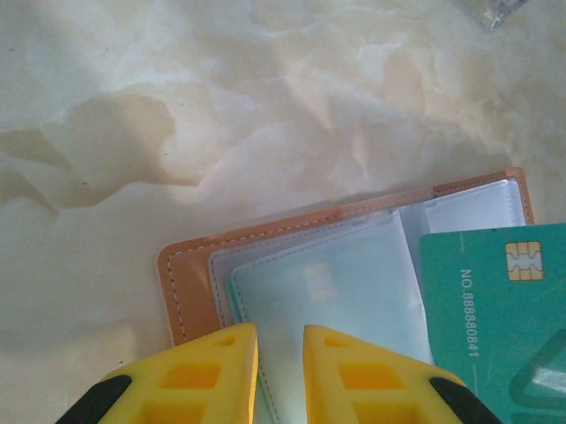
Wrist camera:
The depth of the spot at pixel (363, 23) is twelve centimetres.
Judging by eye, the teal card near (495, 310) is ten centimetres from the camera.
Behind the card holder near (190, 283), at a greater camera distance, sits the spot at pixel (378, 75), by three centimetres.
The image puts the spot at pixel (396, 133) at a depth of thirteen centimetres.
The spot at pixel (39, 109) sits eight centimetres from the camera.
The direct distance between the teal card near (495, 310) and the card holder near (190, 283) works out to eight centimetres.
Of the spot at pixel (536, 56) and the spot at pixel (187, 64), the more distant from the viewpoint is the spot at pixel (536, 56).
